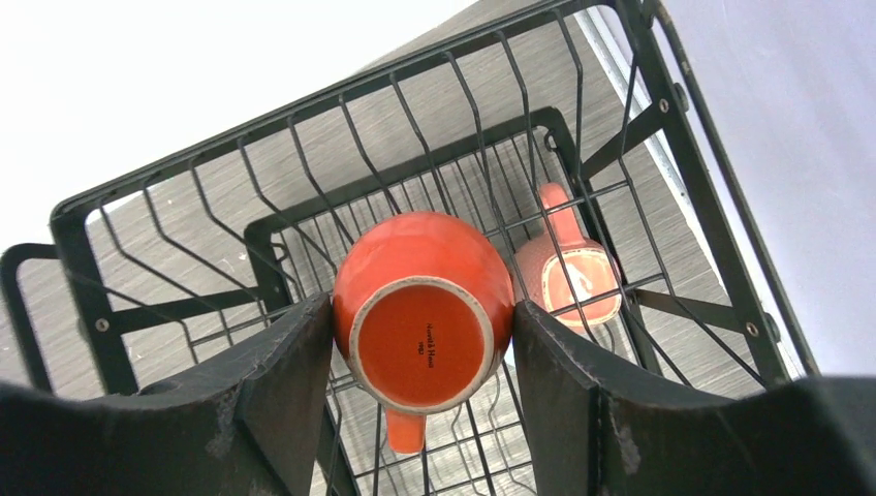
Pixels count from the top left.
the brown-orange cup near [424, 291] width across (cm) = 5.5
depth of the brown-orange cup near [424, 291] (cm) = 11.8
